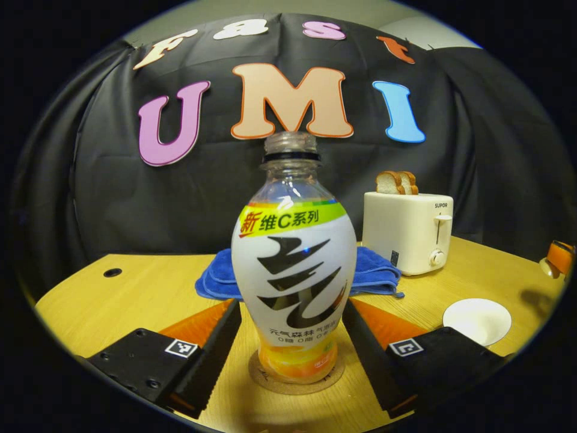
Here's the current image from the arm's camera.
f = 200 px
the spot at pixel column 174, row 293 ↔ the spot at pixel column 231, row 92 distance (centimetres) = 63.3
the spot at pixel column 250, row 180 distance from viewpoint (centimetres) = 55.9
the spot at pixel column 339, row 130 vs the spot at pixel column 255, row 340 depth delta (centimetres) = 37.4
